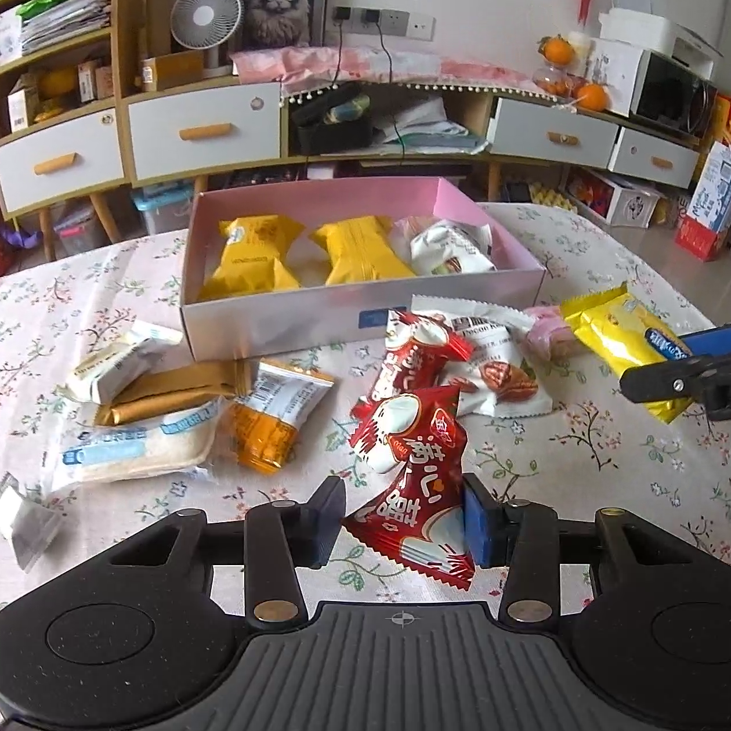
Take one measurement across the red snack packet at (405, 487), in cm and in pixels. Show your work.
True span ≈ 5.6 cm
Endpoints: (400, 394), (410, 568)
Span in pixels = √((410 - 400)² + (568 - 394)²) = 174 px
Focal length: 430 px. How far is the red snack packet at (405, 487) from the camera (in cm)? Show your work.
Distance = focal length · true span / span in pixels = 430 · 5.6 / 174 = 13.8 cm
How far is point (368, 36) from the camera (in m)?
0.953
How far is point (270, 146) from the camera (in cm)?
89.1
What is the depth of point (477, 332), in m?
0.238
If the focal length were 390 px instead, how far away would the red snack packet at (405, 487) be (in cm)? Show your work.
Distance = focal length · true span / span in pixels = 390 · 5.6 / 174 = 12.6 cm
